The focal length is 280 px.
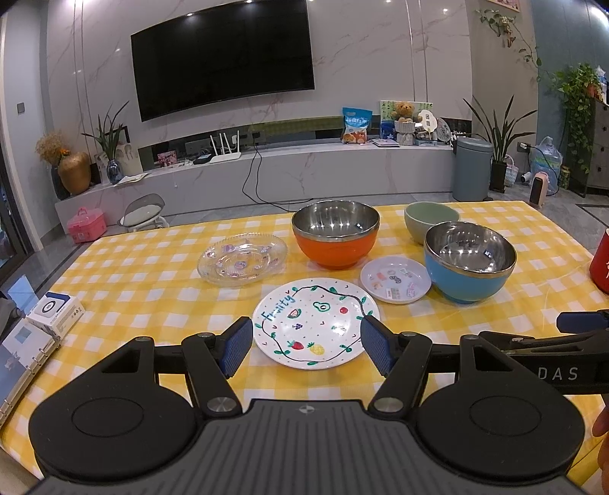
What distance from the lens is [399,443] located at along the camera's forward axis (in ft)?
0.151

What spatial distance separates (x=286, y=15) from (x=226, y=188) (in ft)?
3.865

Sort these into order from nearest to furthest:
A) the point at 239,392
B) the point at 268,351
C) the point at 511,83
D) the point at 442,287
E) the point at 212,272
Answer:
the point at 239,392
the point at 268,351
the point at 442,287
the point at 212,272
the point at 511,83

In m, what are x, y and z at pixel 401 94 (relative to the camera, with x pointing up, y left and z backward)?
(1.070, -0.641, -1.609)

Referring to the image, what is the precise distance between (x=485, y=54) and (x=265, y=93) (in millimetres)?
1654

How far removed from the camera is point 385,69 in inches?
59.85

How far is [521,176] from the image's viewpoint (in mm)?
1818

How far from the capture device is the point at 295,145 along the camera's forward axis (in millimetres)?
1776

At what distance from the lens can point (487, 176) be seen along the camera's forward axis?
1434 millimetres

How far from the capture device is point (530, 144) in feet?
5.654

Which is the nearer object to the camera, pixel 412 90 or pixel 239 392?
pixel 239 392

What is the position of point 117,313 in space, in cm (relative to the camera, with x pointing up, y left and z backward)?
(-9.0, 28.5, -35.5)

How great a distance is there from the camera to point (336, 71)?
60.33 inches

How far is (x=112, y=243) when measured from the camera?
573 mm

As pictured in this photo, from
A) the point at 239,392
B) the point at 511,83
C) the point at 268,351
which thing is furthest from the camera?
the point at 511,83

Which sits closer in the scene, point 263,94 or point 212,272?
point 212,272

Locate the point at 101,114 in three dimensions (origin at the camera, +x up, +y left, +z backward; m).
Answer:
(1.072, 1.562, -1.555)

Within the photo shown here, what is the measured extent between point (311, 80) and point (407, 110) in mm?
637

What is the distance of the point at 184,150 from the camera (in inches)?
71.12

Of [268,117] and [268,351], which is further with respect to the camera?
[268,117]

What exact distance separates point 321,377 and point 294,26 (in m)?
1.816

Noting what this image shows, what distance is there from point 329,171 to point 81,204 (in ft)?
6.230

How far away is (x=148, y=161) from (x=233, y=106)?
782mm
